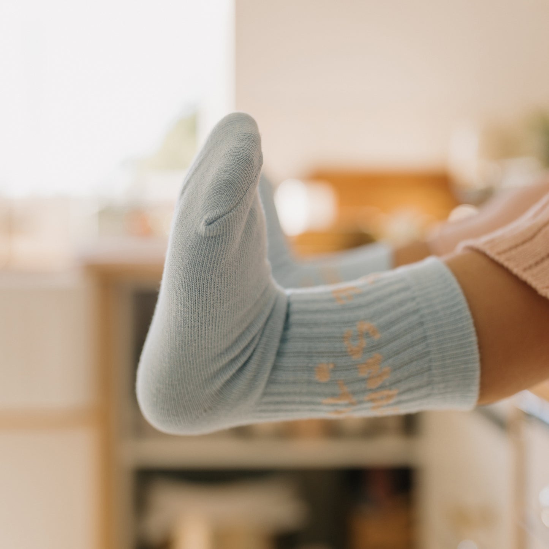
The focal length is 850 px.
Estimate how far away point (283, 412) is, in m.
0.373
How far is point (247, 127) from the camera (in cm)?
35.9
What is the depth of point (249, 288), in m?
0.372
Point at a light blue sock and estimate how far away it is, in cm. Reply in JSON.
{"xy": [293, 330], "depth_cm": 37.8}
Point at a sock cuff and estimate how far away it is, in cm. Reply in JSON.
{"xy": [446, 335], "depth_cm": 36.3}
